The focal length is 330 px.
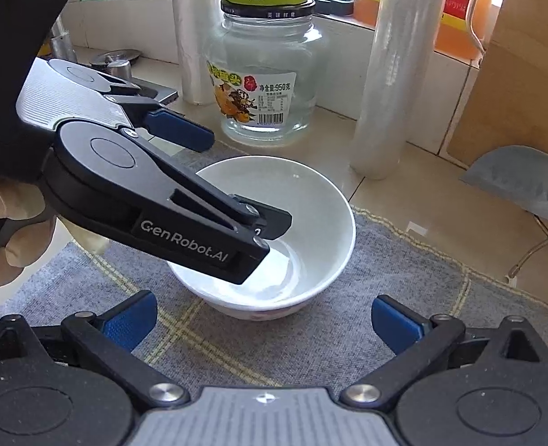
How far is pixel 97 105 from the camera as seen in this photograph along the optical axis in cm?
11.7

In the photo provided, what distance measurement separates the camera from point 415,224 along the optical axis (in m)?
0.250

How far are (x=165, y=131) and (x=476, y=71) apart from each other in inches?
10.37

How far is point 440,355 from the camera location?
0.231 ft

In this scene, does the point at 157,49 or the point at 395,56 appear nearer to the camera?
the point at 395,56

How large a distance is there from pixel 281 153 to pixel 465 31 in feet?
0.689

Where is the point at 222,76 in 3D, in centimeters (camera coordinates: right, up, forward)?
(-4.3, 12.2, 25.7)

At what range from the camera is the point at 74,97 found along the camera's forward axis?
0.355ft

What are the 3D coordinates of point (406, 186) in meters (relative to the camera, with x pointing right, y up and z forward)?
(0.117, 0.032, 0.279)

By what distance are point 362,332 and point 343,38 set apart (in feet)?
0.876

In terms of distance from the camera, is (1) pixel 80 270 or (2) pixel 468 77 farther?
(2) pixel 468 77

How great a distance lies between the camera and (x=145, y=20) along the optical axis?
1.338ft

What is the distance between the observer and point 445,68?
0.252 meters

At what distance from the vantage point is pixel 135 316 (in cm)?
10.9

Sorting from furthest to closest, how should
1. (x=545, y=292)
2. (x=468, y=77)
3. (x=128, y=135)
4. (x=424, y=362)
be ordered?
1. (x=468, y=77)
2. (x=545, y=292)
3. (x=128, y=135)
4. (x=424, y=362)

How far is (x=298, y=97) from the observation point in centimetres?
27.2

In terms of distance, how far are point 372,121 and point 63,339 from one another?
0.250 metres

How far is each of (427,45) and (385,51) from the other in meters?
0.032

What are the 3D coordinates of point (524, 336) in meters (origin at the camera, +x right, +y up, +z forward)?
(0.066, -0.030, 0.066)

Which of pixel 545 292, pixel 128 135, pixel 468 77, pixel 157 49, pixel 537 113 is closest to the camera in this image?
pixel 128 135

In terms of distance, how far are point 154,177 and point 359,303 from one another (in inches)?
5.92

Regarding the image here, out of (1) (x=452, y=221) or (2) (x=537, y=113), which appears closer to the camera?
(2) (x=537, y=113)

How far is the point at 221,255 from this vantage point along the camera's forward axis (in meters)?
0.106
